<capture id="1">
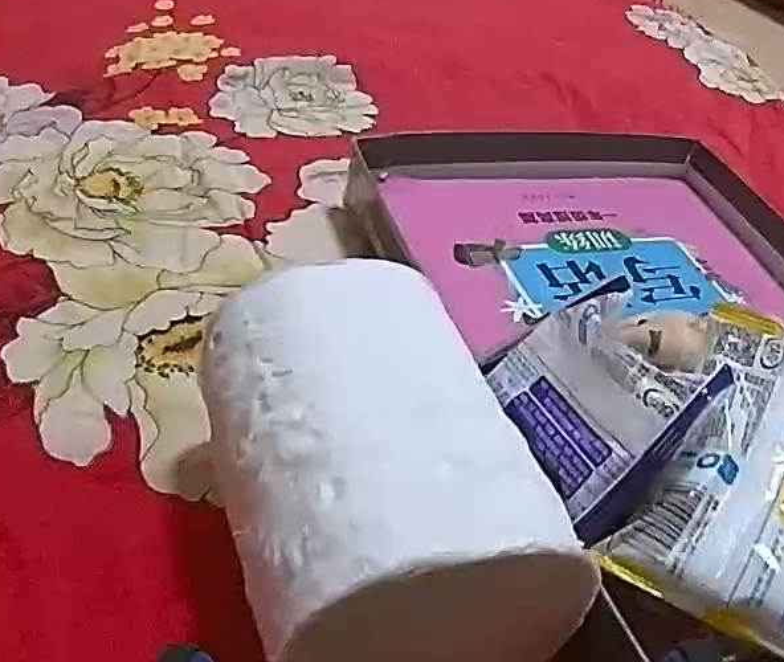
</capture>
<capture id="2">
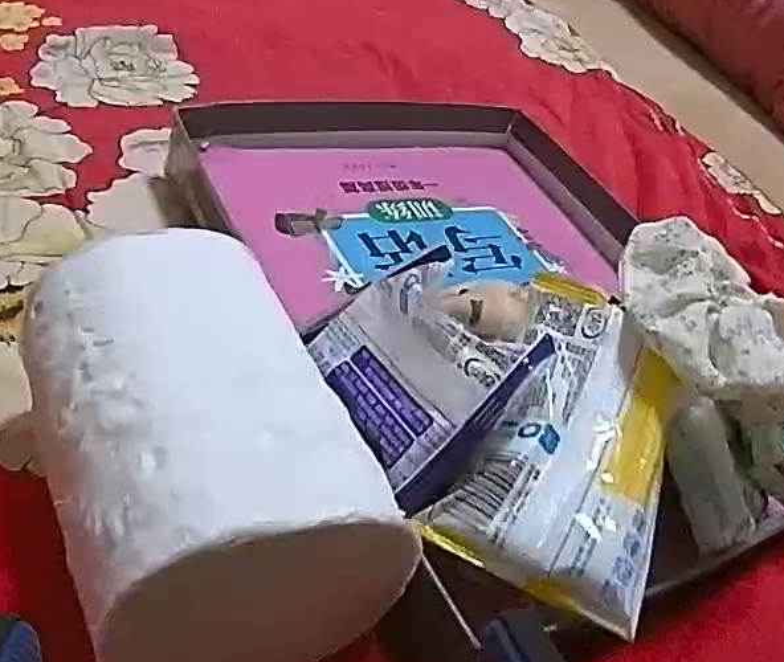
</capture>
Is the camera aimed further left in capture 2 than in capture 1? no
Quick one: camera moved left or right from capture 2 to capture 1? left
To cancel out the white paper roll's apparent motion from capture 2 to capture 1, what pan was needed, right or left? right
